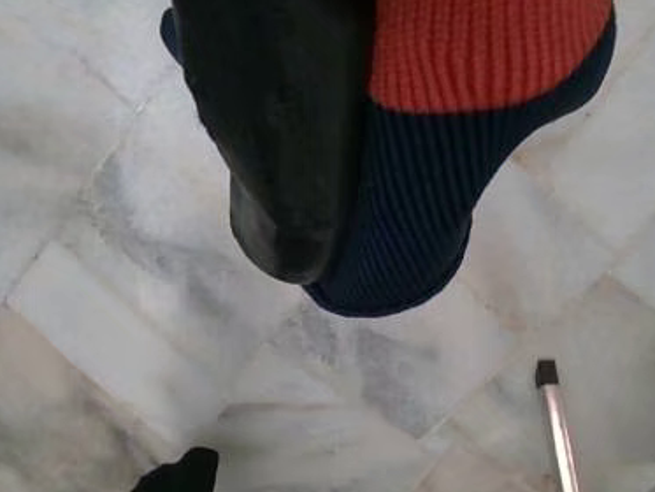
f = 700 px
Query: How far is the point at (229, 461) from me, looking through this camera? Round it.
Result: 0.92 m
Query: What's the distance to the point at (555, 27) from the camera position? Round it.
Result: 0.06 m
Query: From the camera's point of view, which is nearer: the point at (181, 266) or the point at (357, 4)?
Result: the point at (357, 4)
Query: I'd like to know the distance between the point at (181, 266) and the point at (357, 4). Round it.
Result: 0.78 m
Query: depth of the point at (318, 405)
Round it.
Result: 0.89 m
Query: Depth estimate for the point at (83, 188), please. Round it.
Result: 0.79 m
